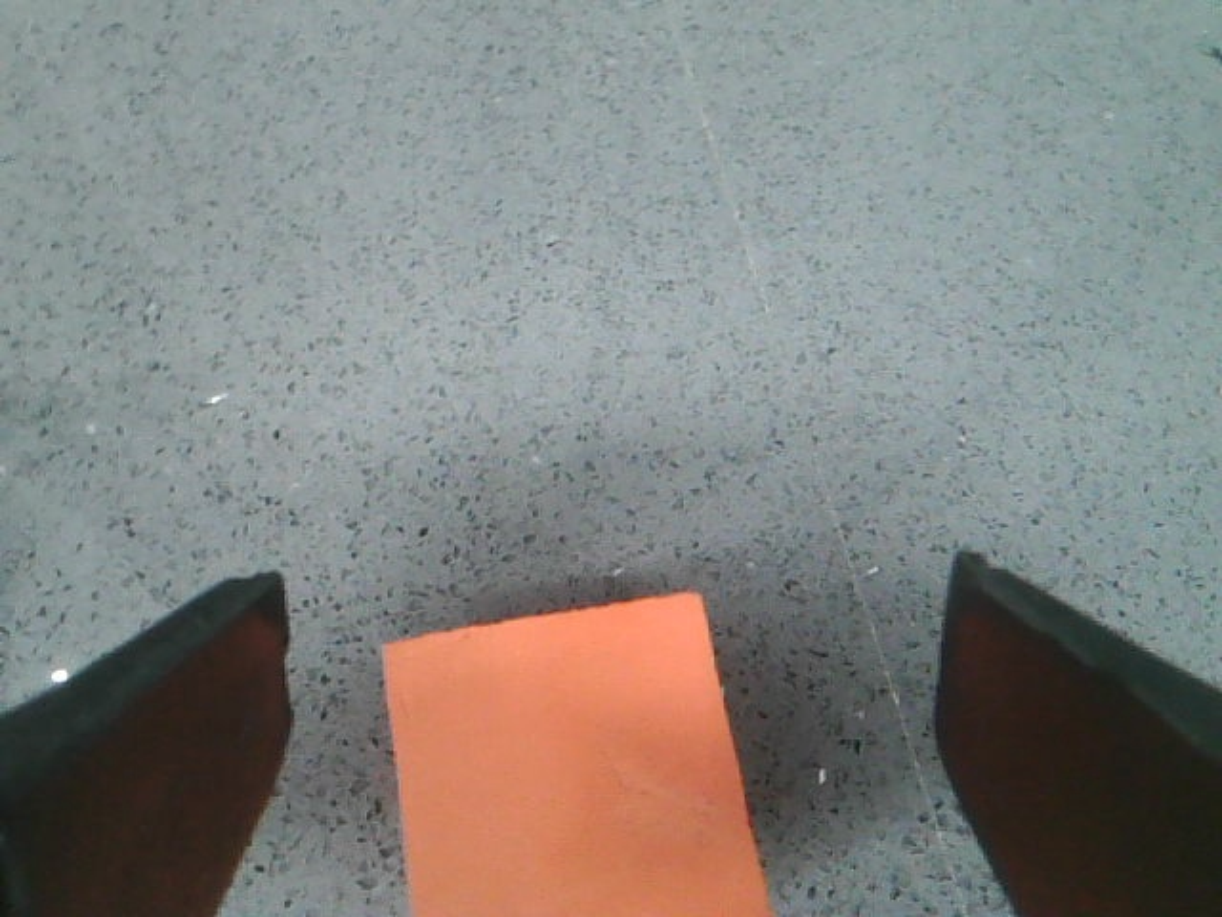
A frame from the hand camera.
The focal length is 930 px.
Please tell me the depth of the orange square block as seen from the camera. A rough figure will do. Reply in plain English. Somewhere near 16 centimetres.
